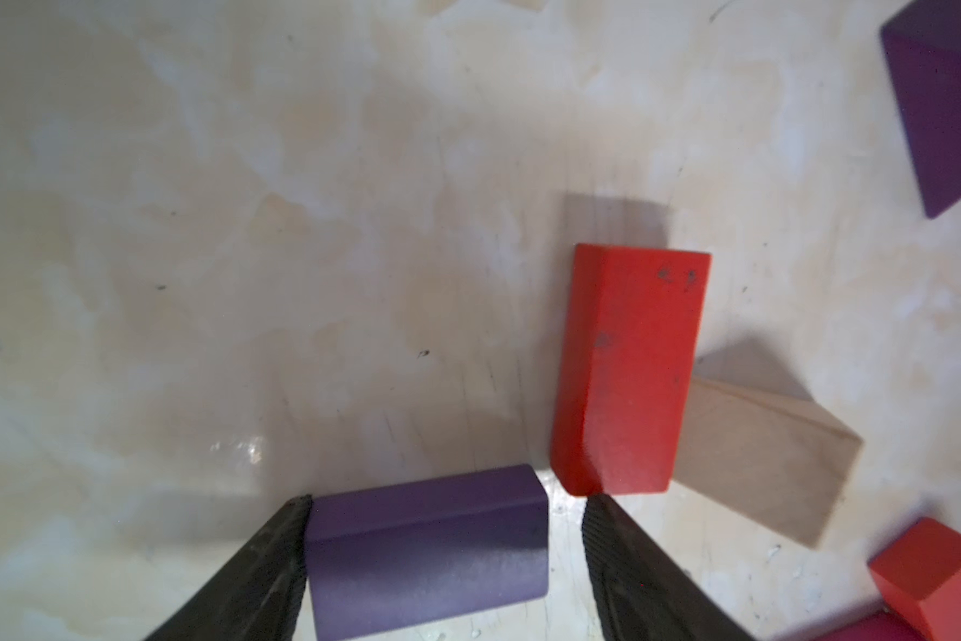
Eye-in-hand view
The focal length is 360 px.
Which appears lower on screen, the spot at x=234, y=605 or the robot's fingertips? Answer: the spot at x=234, y=605
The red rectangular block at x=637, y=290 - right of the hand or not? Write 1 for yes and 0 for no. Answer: 1
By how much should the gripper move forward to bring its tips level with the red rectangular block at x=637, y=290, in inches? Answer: ~0.6 inches
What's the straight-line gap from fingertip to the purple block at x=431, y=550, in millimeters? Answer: ~8 millimeters
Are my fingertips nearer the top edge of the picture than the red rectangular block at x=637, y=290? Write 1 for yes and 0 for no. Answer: 0
